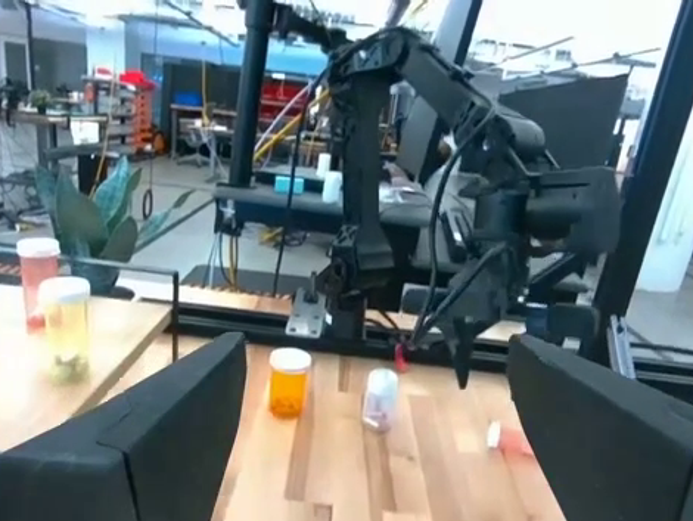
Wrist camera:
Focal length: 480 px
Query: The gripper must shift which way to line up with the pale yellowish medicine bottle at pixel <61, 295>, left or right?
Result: left
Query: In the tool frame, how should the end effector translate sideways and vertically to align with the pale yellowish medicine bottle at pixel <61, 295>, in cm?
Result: 17.0 centimetres to the left, then 5.3 centimetres down
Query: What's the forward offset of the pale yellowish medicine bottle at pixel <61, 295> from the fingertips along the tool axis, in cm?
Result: about 15.6 centimetres
